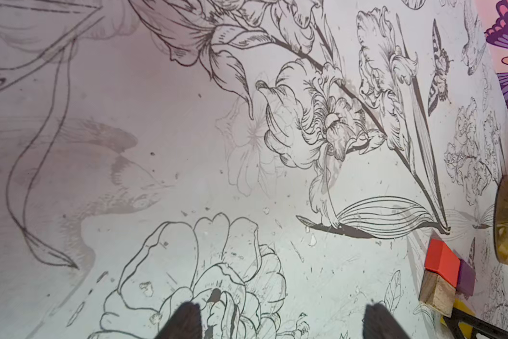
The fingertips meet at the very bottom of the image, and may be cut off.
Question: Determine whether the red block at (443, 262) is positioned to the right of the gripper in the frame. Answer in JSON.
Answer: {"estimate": true}

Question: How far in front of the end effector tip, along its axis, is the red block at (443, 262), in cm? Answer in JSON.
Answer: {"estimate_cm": 18.6}

